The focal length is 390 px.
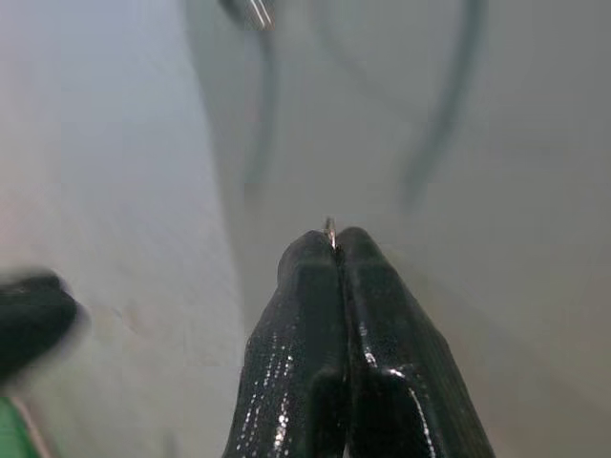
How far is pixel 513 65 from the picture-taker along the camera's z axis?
0.238 feet

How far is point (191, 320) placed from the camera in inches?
8.37

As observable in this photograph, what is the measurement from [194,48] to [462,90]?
107 millimetres

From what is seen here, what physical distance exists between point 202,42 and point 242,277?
9.2 cm

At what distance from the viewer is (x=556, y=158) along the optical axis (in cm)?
7.2

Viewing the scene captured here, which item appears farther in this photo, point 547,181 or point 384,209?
point 384,209

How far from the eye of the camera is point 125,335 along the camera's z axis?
0.310m

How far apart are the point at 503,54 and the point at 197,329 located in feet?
0.626

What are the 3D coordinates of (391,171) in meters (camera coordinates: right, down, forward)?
(0.022, -0.013, 0.097)

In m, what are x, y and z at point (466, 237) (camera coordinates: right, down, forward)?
(0.036, 0.003, 0.087)

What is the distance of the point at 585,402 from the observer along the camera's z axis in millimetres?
78

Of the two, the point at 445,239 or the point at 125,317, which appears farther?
the point at 125,317

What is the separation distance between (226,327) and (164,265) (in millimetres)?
60

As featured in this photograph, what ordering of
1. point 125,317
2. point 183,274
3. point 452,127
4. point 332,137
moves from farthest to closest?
point 125,317 > point 183,274 > point 332,137 > point 452,127

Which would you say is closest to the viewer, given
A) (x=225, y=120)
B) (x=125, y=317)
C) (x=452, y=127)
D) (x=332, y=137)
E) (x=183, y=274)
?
(x=452, y=127)

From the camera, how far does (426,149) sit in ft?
0.293

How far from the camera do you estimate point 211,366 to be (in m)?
0.210

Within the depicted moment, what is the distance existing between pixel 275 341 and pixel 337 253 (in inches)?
1.51

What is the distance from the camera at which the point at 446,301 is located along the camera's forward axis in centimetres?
9.3

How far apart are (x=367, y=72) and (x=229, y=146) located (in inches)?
2.65

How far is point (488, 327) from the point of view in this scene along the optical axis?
8.8 cm

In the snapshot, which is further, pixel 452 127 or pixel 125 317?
pixel 125 317

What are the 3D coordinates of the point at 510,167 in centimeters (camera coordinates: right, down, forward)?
(4.1, -1.2, 7.8)
